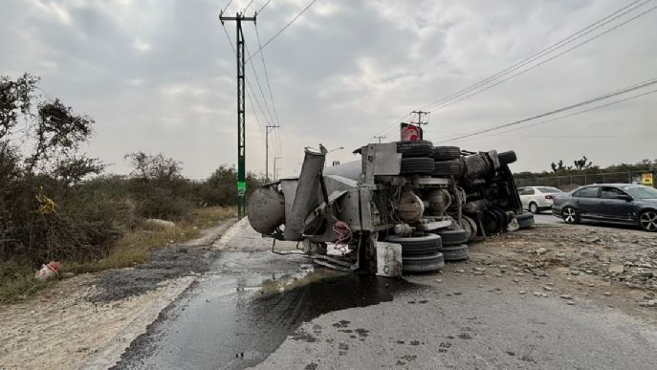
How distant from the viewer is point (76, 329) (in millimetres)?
3930

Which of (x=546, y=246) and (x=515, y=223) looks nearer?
(x=546, y=246)

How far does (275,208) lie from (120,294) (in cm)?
265

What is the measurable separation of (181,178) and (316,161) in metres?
19.9

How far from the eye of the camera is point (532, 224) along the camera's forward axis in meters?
11.3

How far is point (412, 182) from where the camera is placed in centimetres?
653

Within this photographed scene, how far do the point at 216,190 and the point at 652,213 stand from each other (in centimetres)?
2765

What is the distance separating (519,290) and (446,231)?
181cm

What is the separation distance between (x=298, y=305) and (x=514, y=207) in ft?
25.6

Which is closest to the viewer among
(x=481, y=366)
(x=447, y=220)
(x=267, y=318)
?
(x=481, y=366)

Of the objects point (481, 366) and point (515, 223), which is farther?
point (515, 223)

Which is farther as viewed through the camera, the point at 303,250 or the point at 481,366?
the point at 303,250

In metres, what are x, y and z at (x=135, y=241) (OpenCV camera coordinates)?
(-4.98, 1.45, 9.80)

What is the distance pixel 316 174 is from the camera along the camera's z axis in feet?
20.8

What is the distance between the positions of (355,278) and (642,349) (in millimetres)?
3533

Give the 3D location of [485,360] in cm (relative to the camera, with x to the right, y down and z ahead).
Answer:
(124, 139, 317)

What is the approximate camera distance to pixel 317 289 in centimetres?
560

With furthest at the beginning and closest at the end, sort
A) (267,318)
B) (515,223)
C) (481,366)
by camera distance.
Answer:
(515,223), (267,318), (481,366)

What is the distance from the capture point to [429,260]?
6.08 meters

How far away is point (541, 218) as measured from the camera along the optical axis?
16.3m

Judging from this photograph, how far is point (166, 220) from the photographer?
1727 centimetres

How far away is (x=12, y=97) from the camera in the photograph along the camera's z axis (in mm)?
6783

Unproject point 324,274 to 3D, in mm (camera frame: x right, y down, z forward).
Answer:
(-73, 1501, 6522)
